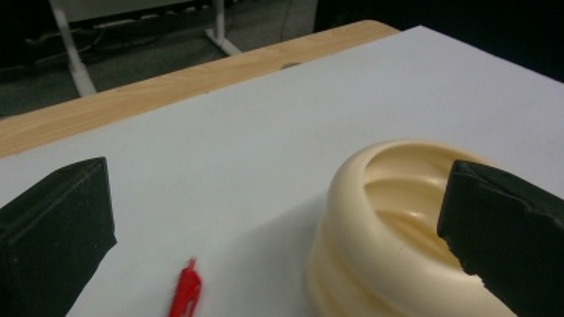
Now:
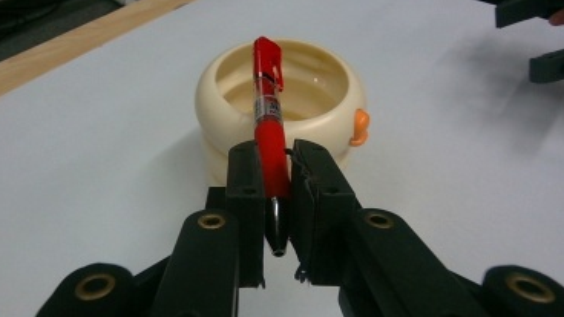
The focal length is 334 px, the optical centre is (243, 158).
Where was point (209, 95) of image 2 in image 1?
[354, 203]
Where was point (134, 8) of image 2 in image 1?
[242, 58]
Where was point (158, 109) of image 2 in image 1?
[256, 175]
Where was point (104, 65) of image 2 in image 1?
[207, 113]
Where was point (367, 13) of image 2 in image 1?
[501, 109]
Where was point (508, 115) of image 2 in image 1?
out of view
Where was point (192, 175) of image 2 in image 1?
[286, 267]
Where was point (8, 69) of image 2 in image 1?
[115, 98]
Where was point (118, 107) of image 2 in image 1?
[215, 164]
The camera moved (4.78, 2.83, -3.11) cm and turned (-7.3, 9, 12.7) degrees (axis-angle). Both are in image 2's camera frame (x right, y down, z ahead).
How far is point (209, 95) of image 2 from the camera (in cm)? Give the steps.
Same point in image 1: (354, 203)
Lens distortion: small
With the camera's turn undone = (354, 203) rotated by (7.3, -9, -12.7) degrees = (300, 141)
Parallax in x = 300 - 209 = 91 px
Pixels from centre = 300 - 243 = 57 px
Depth = (focal length · move right - pixels from centre · move ahead) / parallax = (334 · 4.78 - 57 · (-3.11)) / 91 = (1596.52 - (-177.27)) / 91 = 1773.79 / 91 = 19.5 cm
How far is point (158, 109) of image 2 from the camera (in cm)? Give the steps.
Same point in image 1: (256, 175)
Lens distortion: small
With the camera's turn undone = (256, 175) rotated by (7.3, -9, -12.7) degrees = (202, 135)
Parallax in x = 202 - 158 = 44 px
Pixels from centre = 202 - 243 = -41 px
Depth = (focal length · move right - pixels from centre · move ahead) / parallax = (334 · 4.78 - (-41) · (-3.11)) / 44 = (1596.52 - 127.51) / 44 = 1469.01 / 44 = 33.4 cm
